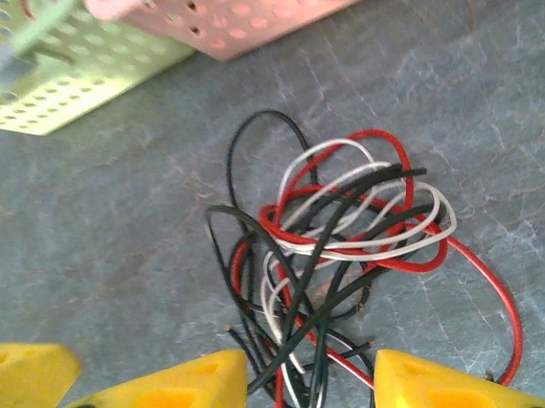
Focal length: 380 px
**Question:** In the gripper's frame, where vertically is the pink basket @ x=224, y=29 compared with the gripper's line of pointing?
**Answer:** In the eye-in-hand camera, the up/down gap between the gripper's aim and the pink basket @ x=224, y=29 is 0.080 m up.

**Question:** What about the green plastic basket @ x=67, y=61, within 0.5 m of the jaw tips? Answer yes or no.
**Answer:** Yes.

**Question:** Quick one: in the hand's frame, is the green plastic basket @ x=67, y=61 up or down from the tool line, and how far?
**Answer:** The gripper's vertical error to the green plastic basket @ x=67, y=61, expressed in its own frame, is 0.064 m up.

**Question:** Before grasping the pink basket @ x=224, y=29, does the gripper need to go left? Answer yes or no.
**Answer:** Yes.

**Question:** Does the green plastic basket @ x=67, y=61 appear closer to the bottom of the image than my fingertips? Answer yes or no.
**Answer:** No.

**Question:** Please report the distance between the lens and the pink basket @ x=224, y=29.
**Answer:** The distance between the lens and the pink basket @ x=224, y=29 is 0.197 m.

